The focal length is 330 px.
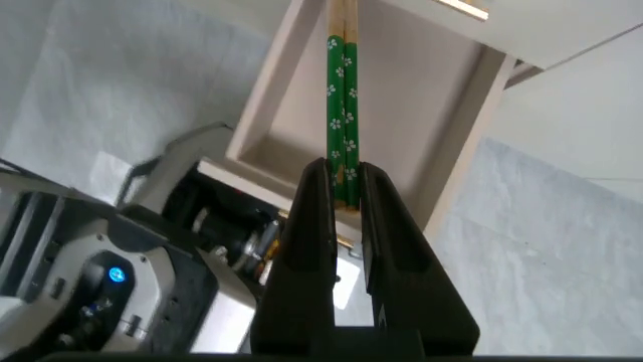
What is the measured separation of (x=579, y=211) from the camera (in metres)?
1.008

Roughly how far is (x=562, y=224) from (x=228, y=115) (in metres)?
1.099

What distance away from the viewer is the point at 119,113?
105.7cm

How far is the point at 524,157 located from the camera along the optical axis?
1001 millimetres

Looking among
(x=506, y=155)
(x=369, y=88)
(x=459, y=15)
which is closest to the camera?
(x=459, y=15)

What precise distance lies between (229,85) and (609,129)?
920 mm

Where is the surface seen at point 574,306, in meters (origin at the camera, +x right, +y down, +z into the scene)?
(0.828, 0.413, 1.067)

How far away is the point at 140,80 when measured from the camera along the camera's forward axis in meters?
1.038

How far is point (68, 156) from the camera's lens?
109.5cm

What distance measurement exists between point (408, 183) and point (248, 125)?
0.327 meters

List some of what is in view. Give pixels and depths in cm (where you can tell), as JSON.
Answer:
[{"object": "chopsticks", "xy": [342, 111]}, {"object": "drawer", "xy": [441, 150], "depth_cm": 61.7}]

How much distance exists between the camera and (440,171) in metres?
0.562

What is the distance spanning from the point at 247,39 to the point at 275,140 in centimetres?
50.0

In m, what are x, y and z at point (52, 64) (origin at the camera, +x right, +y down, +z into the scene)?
(-0.869, -0.373, 1.056)

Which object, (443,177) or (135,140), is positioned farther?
(135,140)

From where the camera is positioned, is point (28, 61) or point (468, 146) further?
point (28, 61)

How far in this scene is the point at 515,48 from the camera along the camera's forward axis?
426 millimetres

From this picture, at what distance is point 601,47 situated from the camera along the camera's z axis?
0.358 meters
